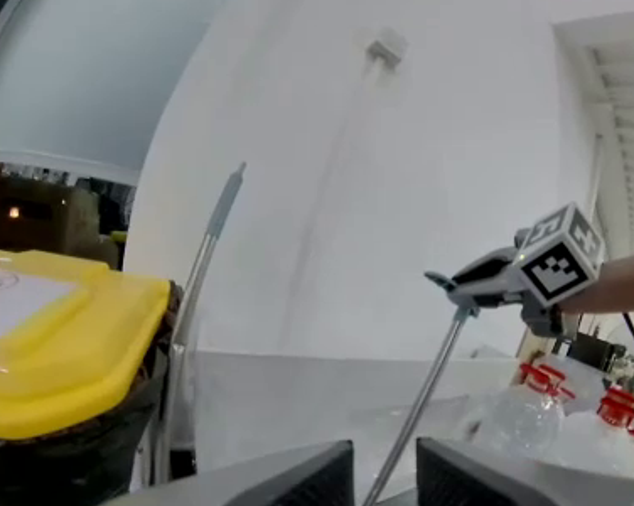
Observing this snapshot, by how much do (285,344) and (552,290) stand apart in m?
0.53

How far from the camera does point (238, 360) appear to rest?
0.34m

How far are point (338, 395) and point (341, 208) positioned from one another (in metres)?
0.40

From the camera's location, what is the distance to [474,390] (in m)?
0.57

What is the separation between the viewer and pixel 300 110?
0.54m

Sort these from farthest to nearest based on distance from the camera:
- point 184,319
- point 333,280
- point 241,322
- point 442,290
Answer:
point 442,290, point 333,280, point 241,322, point 184,319

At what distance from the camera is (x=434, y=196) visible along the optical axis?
698 mm

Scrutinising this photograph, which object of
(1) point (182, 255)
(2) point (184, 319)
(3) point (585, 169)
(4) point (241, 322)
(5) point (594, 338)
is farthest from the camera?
(5) point (594, 338)

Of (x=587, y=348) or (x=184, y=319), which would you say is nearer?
(x=184, y=319)

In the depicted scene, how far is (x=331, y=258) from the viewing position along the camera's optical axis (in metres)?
0.60

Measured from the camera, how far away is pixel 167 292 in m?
0.42

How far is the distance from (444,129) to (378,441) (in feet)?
2.85

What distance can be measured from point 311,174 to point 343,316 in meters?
0.34

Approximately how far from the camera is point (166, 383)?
28.9 cm

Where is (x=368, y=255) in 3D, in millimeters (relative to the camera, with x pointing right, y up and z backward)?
(127, -4, -635)

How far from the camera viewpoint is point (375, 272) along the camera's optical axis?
645 millimetres

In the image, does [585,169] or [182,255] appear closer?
[182,255]

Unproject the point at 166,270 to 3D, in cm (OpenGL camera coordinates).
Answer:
(-28.1, -2.2, -46.5)

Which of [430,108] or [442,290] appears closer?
[430,108]

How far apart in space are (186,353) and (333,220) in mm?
403

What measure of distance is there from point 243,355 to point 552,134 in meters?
1.61

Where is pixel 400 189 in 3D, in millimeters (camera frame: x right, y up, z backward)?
(210, 171, -652)

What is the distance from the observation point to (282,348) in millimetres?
567
